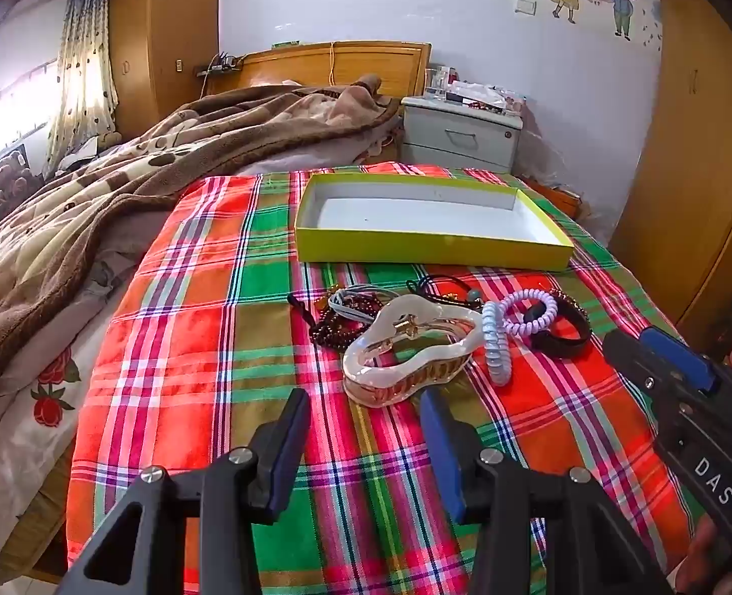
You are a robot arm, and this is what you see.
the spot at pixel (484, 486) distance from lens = 0.066 m.
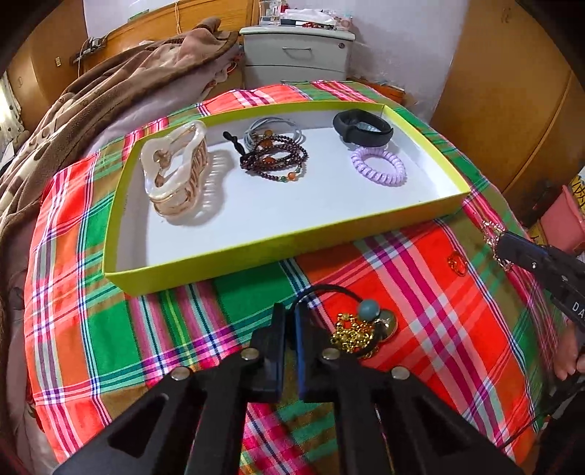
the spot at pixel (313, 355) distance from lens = 0.081 m.
